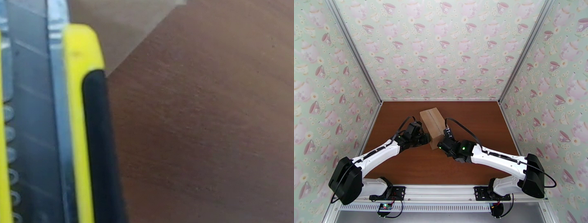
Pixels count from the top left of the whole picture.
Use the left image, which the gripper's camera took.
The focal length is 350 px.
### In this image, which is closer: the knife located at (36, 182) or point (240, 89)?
Comparing how far the knife located at (36, 182) and point (240, 89) are from the camera, the nearer is the knife located at (36, 182).

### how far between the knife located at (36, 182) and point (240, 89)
distance from the knife located at (36, 182) to point (240, 89) is roughly 25.1 centimeters

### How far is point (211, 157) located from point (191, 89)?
As the crow flies, point (211, 157) to point (191, 89) is 5.5 centimeters.

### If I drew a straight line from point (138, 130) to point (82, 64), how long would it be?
Measured point to point, point (138, 130) and point (82, 64) are 18.4 centimeters apart.

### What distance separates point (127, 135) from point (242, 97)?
Taking depth into account, point (127, 135) and point (242, 97) are 10.9 centimeters apart.

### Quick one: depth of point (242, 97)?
The depth at point (242, 97) is 28.9 centimeters.

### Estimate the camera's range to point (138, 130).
From the look of it, point (138, 130) is 24.9 centimeters from the camera.

